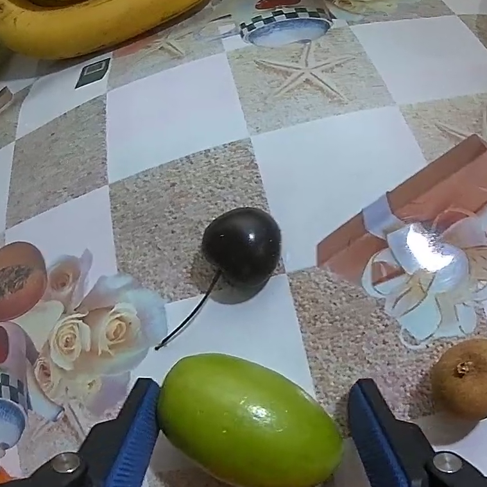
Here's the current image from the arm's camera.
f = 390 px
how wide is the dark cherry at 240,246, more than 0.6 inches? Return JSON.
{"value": true}
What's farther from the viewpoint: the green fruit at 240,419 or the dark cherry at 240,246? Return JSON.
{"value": "dark cherry"}
